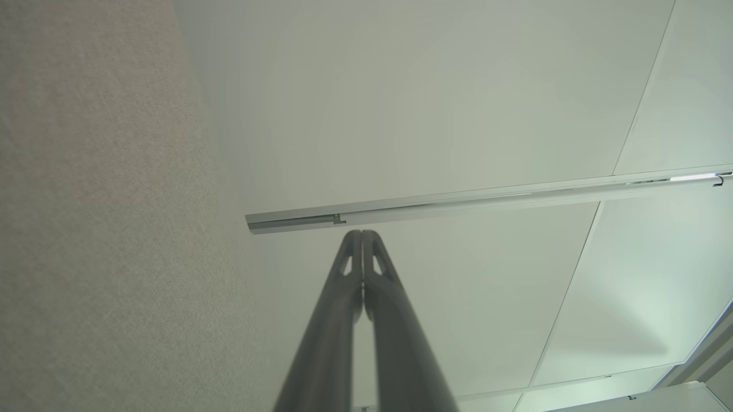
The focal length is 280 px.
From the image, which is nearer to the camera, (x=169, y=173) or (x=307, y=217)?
(x=169, y=173)

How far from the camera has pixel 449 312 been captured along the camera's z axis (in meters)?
1.006

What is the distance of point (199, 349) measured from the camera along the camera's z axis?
25.4 centimetres

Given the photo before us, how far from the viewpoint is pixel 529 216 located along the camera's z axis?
33.63 inches

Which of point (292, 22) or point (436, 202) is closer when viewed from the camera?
point (292, 22)

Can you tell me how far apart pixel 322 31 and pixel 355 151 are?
25.9 cm

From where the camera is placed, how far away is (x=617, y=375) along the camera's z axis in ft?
4.167

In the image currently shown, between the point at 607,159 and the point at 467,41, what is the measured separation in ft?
1.855

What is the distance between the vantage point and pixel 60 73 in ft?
0.494

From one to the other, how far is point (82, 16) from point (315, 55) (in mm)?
464

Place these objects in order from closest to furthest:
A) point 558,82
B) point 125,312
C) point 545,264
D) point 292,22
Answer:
point 125,312 < point 292,22 < point 558,82 < point 545,264

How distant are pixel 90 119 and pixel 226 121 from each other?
0.485 metres

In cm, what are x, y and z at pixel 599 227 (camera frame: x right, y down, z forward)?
(76.9, 3.2, 90.4)

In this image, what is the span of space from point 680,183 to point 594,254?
0.346 m

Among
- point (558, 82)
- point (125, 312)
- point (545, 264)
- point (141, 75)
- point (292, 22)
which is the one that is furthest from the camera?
point (545, 264)

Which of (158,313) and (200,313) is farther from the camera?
(200,313)

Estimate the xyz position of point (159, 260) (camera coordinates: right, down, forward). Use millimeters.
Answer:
(-164, 34, 218)

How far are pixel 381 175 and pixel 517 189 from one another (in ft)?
1.346

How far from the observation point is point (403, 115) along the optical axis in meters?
0.669

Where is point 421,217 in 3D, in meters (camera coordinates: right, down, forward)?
(0.160, 0.000, 0.815)

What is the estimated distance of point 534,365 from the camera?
1.212 m

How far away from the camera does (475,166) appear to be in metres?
0.761

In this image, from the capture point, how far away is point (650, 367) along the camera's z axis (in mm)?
1238
